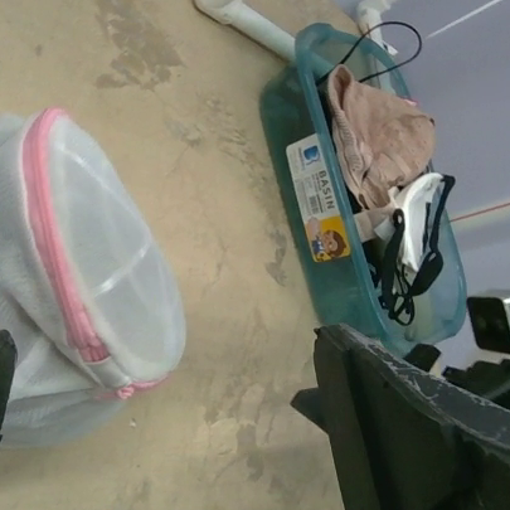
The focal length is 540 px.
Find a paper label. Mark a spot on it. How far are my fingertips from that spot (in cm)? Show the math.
Where the fingertips would meet: pixel (173, 338), depth ≈ 14.8 cm
Paper label: pixel (317, 203), depth ≈ 54.1 cm
Forward = object depth − fingertip depth = 54.1 − 14.8 = 39.3 cm
Right of the fingertips ≈ 12.4 cm
Down from the fingertips ≈ -6.9 cm
Distance = √(forward² + right² + down²) = √(39.3² + 12.4² + (-6.9)²) = 41.8 cm
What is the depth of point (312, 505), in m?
0.504
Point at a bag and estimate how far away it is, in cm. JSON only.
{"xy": [28, 257], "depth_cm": 22.2}
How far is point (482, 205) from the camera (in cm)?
78.7
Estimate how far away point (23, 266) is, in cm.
22.3
